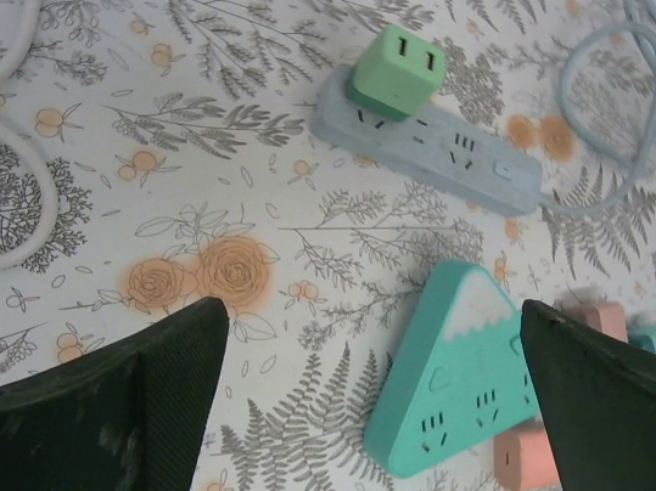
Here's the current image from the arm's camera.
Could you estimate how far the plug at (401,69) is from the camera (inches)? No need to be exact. Around 10 in.
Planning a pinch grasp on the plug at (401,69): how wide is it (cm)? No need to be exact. Around 4 cm.
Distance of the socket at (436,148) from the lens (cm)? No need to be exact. Around 31 cm.
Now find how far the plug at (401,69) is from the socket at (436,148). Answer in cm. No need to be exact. Around 7 cm.
